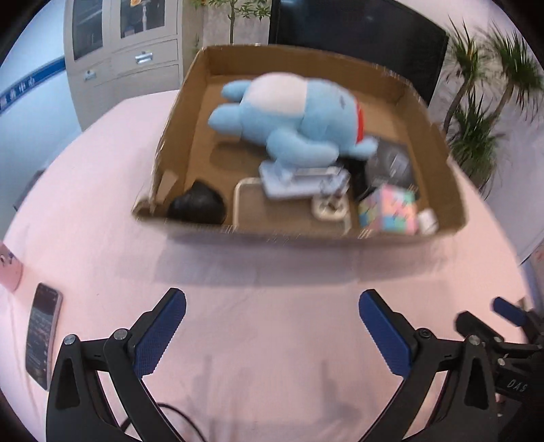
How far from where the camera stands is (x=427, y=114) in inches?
10.82

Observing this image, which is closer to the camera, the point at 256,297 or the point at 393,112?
the point at 256,297

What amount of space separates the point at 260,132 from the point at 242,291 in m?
0.178

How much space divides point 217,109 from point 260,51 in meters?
0.175

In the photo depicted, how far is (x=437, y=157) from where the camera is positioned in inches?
10.66

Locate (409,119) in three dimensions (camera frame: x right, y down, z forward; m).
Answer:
(0.294, -0.231, 0.330)

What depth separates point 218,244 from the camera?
0.797 ft

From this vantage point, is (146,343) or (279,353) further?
(279,353)

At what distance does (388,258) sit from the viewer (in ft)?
0.834

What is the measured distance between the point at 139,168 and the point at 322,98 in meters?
0.329

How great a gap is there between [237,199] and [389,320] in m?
0.217

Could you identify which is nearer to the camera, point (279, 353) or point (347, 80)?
point (279, 353)

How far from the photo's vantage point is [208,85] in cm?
30.3

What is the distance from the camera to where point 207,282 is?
0.216 meters

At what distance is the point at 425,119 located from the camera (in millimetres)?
283

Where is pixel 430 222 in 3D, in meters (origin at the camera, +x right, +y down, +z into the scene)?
(0.255, -0.010, 0.262)

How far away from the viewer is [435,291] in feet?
0.743

